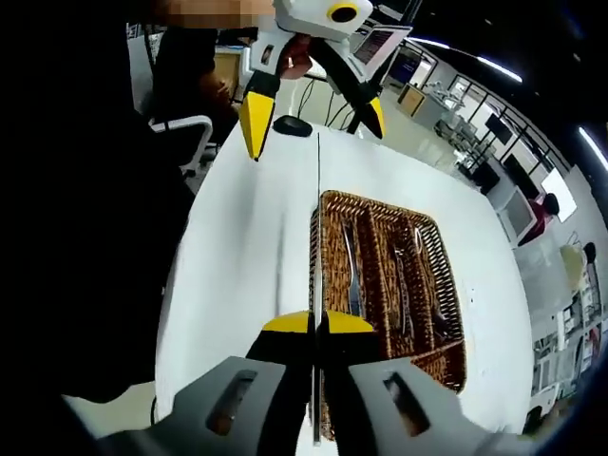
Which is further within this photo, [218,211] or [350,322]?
[218,211]

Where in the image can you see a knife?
[317,252]

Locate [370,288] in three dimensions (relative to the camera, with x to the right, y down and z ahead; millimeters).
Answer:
(78, 95, 267)

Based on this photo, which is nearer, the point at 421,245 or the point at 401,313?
the point at 401,313

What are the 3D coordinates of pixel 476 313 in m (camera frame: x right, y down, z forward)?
(0.384, 0.221, 0.326)

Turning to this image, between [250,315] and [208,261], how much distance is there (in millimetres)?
91

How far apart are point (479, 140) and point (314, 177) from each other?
5.791m

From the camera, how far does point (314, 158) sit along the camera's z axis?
1.433 ft

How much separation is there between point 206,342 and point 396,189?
0.496m

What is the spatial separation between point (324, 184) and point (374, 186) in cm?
13.0

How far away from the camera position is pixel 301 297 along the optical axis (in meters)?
0.253

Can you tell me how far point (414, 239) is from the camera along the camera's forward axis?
314 mm

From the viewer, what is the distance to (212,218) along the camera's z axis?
27.6 cm

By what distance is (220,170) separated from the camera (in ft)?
1.099

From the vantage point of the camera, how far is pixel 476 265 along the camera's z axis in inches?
16.63

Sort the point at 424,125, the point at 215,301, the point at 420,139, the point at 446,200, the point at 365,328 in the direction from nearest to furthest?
the point at 365,328 → the point at 215,301 → the point at 446,200 → the point at 420,139 → the point at 424,125

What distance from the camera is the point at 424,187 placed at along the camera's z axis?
1.751 feet

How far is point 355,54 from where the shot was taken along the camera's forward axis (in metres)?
0.561
